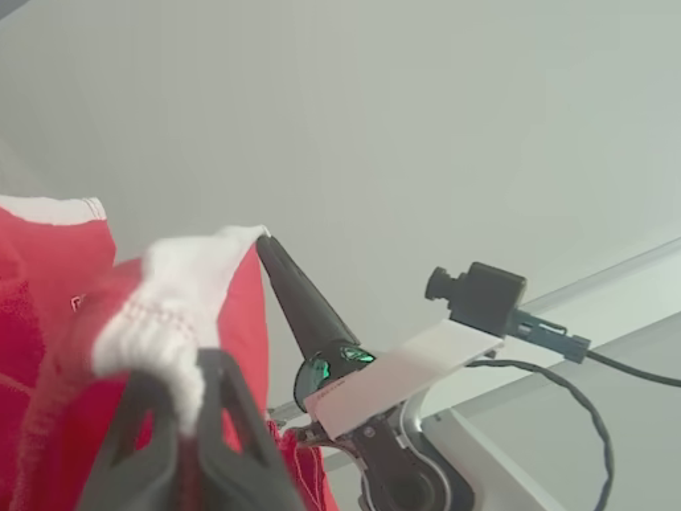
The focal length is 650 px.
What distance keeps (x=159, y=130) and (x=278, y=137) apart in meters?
0.147

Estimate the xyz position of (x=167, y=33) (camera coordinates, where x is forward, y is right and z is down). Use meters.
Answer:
(0.644, -0.171, -0.221)

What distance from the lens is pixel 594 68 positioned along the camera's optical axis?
2.968ft

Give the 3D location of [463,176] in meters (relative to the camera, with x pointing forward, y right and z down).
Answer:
(0.966, 0.165, -0.106)

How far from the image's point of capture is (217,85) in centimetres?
71.0

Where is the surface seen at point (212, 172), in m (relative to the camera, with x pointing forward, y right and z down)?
(0.793, -0.156, -0.102)

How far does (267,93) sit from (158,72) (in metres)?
0.130

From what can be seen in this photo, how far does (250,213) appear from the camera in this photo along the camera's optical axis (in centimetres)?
86.7

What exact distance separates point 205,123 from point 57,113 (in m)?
0.166

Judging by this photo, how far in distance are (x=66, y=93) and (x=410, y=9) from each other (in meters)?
0.372

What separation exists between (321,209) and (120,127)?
12.29 inches

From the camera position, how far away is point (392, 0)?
0.723 metres

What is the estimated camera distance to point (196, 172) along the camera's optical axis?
0.783 metres

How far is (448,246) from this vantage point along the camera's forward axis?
1.070 meters

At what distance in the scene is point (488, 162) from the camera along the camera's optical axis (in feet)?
3.150

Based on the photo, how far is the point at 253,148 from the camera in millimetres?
791

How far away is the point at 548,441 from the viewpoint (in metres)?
1.135

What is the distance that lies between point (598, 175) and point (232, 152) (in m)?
0.574
